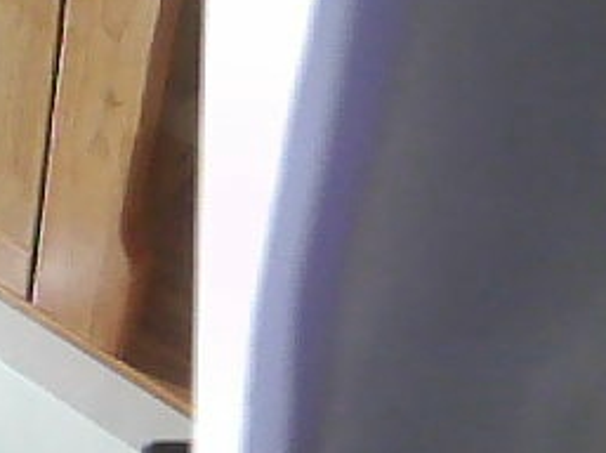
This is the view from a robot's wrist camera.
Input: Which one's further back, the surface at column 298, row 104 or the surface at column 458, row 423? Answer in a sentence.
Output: The surface at column 458, row 423 is deeper.
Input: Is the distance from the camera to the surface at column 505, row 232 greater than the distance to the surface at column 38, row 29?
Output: nope
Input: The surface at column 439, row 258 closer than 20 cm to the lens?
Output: nope
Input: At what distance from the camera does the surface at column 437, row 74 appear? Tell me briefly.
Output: Maybe 36.2 cm.
